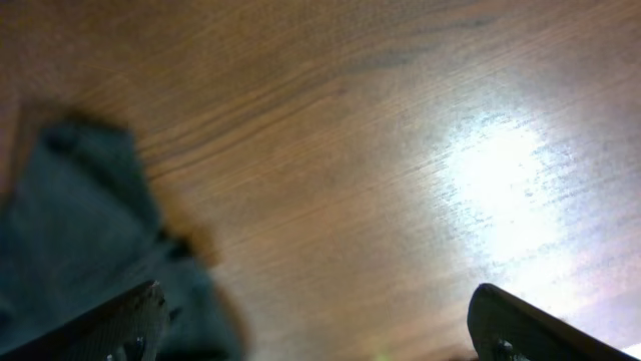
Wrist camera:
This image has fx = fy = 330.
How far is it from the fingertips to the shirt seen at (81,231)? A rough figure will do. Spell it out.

two hundred thirty-three millimetres

